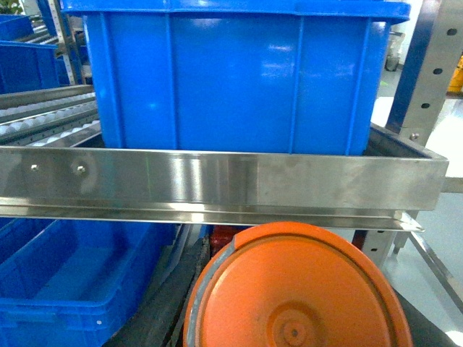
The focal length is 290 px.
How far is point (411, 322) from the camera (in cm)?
6.1
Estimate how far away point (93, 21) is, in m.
0.292
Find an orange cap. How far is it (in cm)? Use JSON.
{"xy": [296, 288], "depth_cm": 6.3}
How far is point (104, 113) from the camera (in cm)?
33.3
